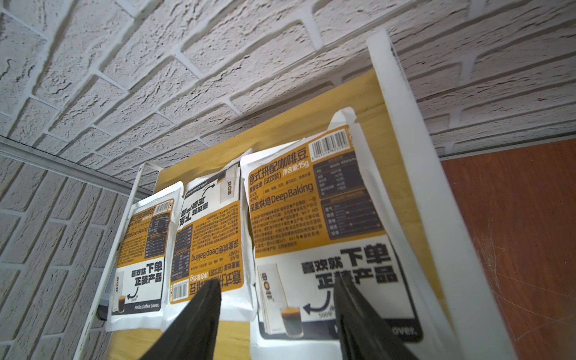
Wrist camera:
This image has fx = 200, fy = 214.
**Point (190, 220) is how far from point (204, 278)?
[1] 0.054 meters [2] 0.032 meters**
1

**What's the length of the vector from point (481, 115) to point (291, 214)?
[1] 0.361 meters [2] 0.606 meters**
1

**How much larger is the depth of point (96, 219) than that of point (204, 278)?
[1] 0.742 meters [2] 0.512 meters**
2

**what is distance of point (190, 220) to the camera
[1] 0.268 meters [2] 0.186 meters**
2

